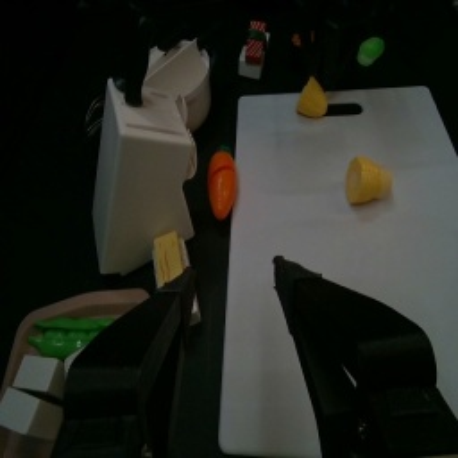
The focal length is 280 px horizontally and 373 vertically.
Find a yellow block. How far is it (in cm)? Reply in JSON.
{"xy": [170, 256], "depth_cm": 27.2}
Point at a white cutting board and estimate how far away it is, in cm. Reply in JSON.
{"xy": [351, 254], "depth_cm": 27.8}
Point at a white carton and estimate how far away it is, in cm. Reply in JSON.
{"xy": [144, 170], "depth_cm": 23.1}
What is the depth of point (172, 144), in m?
0.230
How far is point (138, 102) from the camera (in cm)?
23.4
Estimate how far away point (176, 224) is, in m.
0.280
